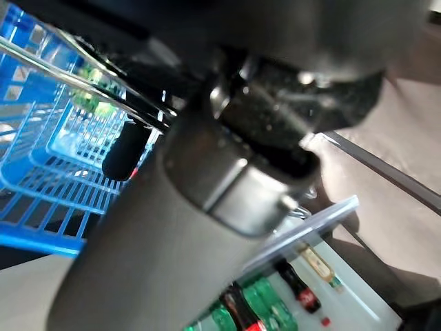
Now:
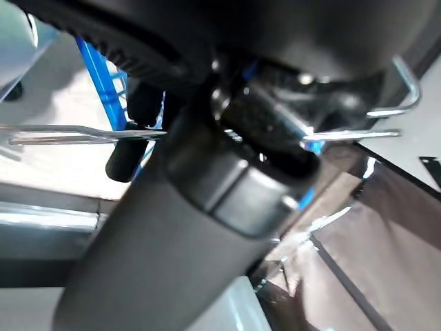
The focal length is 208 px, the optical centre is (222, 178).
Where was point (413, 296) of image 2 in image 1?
[421, 146]
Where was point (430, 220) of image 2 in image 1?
[427, 67]
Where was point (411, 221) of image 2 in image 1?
[408, 75]
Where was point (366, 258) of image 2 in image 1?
[370, 130]
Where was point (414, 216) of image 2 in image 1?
[411, 70]
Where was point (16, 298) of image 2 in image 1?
[67, 259]
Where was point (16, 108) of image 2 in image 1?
out of view
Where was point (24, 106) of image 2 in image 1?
out of view
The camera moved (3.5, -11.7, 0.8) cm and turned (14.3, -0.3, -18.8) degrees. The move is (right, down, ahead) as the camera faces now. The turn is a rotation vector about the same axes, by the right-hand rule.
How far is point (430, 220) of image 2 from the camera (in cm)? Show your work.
Match in image 1: (427, 67)
Lens distortion: too large to triangulate
Depth by eye ≈ 81.2 cm
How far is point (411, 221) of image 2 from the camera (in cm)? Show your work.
Match in image 1: (408, 75)
Lens distortion: small
Corrected for the turn = (408, 75) rotated by (-14.3, 0.3, 18.8) degrees = (414, 193)
Disparity in y = 193 - 221 = -28 px
Pixels from centre = 193 - 178 = 15 px
Depth = (focal length * move down - pixels from centre * move ahead) / disparity = (208 * (-11.7) - 15 * 0.8) / (-28) = (-2433.6 - 12) / (-28) = -2445.6 / (-28) = 87.3 cm
